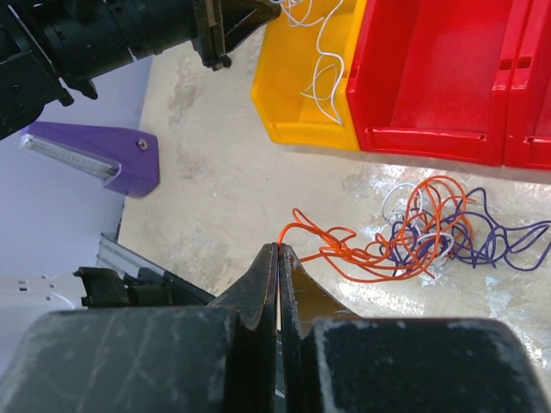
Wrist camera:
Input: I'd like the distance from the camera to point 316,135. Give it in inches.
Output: 14.0in
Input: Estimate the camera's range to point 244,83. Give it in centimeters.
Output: 49.4cm
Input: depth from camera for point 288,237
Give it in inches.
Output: 16.2in
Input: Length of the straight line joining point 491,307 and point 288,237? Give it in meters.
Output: 0.219m
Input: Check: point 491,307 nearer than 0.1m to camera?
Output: Nope
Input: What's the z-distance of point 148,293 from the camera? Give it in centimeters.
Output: 50.6cm
